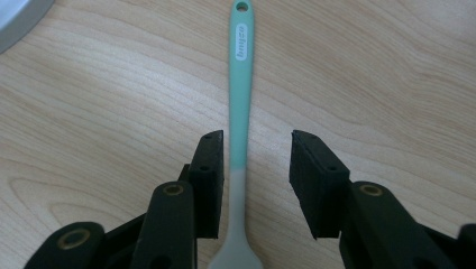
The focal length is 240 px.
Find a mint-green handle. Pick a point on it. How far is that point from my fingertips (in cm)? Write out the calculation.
Where the fingertips would meet: at (256, 148), depth ~ 11.2 cm
Mint-green handle: at (241, 19), depth ~ 15.2 cm
Ahead = object depth - fingertip depth = 15.2 - 11.2 = 4.0 cm
Right of the fingertips ~ -0.6 cm
Down from the fingertips ~ -7.8 cm
Straight-line distance = sqrt(ahead**2 + right**2 + down**2) = sqrt(4.0**2 + (-0.6)**2 + (-7.8)**2) = 8.8 cm
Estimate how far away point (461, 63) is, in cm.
15.7
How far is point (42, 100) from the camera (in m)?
0.15
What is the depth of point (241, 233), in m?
0.14
